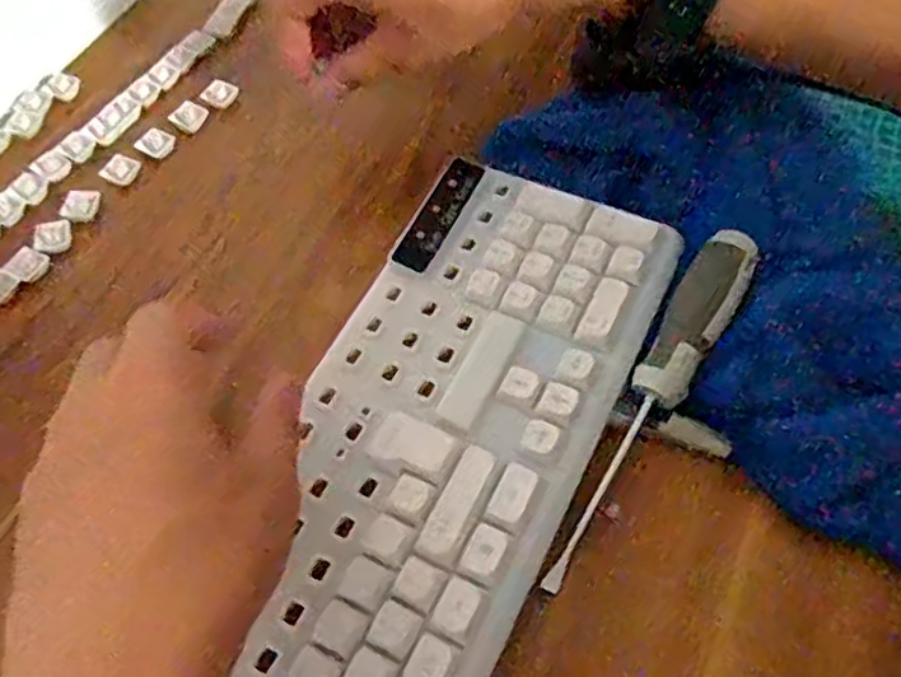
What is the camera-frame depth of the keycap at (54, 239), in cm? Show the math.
Opposite edges: (32, 237), (72, 237)
Real size parallel to the image plane: about 2.1 cm
Apparent size = 72 - 32 = 40 px
Focal length: about 750 px
Depth = focal length * real size / apparent size = 750 * 2.1 / 40 = 39.4 cm
